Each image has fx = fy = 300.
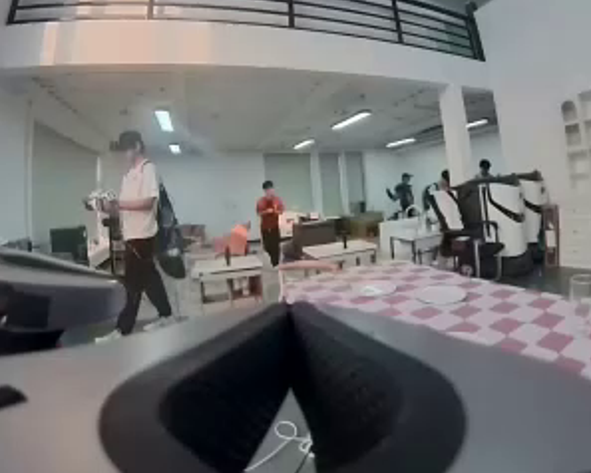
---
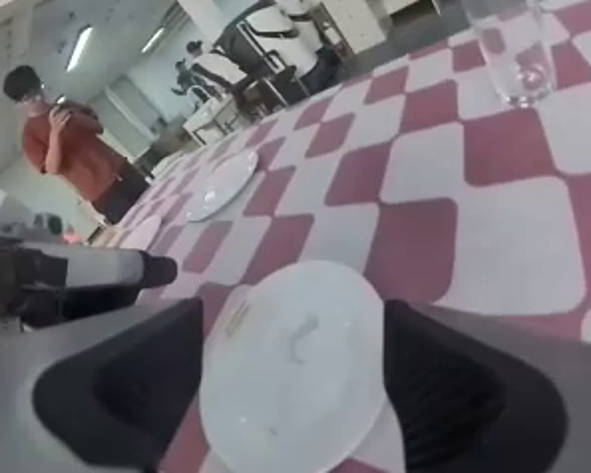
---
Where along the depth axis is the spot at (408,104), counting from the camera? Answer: 31 cm
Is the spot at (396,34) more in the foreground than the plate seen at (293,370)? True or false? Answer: False
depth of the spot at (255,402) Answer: 20 cm
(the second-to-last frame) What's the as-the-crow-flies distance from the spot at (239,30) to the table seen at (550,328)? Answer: 307 cm
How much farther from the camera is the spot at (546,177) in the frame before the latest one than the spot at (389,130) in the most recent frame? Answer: 281 cm
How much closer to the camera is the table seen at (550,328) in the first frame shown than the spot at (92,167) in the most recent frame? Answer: 91 cm
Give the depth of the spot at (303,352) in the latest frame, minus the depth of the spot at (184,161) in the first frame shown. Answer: -622 cm
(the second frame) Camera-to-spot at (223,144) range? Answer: 67 cm
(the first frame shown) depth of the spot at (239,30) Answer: 241 cm
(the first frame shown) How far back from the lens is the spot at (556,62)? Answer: 256 cm
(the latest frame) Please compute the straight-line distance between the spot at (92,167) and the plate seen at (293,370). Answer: 181 cm
